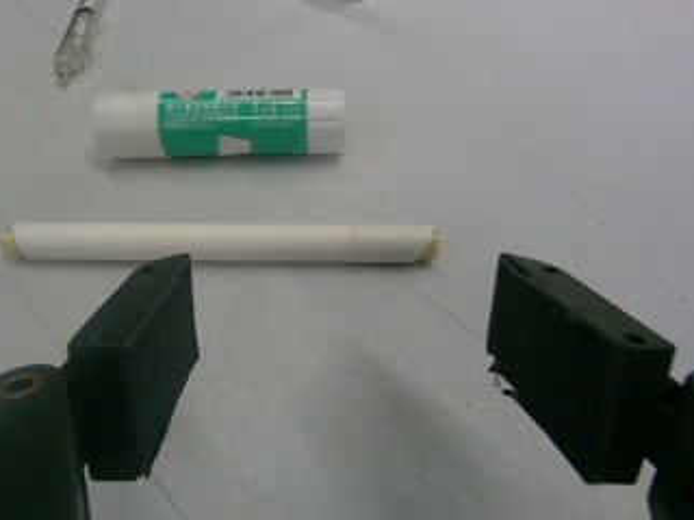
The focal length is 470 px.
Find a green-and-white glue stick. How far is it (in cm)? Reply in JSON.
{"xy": [220, 122], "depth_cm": 18.0}
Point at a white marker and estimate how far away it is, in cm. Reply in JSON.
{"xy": [220, 241], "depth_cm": 15.9}
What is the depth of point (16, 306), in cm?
15.6
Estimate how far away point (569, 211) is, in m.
0.174
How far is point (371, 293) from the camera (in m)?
0.156
